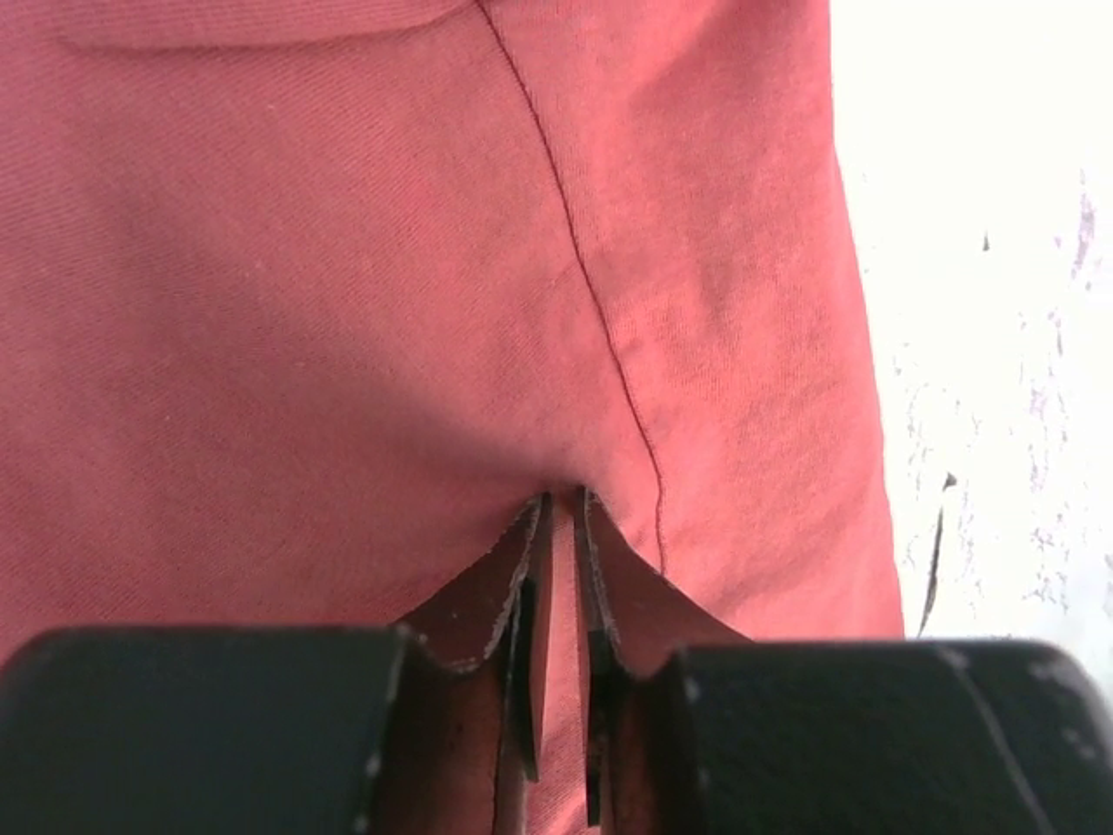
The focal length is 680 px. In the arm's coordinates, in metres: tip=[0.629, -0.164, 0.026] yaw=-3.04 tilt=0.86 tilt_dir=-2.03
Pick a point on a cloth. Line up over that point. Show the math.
Cloth: pixel (366, 273)
Spot straight below the gripper: (554, 503)
Gap right in the image ≈ -0.039 m
Gap up in the image ≈ 0.049 m
Image right, in the arm's axes = (cos(yaw), sin(yaw)) = (cos(-3.04), sin(-3.04)) = (-0.995, -0.101)
Image up, in the arm's axes = (-sin(yaw), cos(yaw)) = (0.101, -0.995)
Move = gap right × image right + gap up × image up = -0.039 × (-0.995, -0.101) + 0.049 × (0.101, -0.995) = (0.044, -0.045) m
New position = tip + move = (0.629, -0.164) + (0.044, -0.045) = (0.673, -0.209) m
Distance to move = √(0.044² + (-0.045)²) = 0.063 m
Lined up to begin with (within 0.02 m)? 0.063 ≥ 0.02, so no
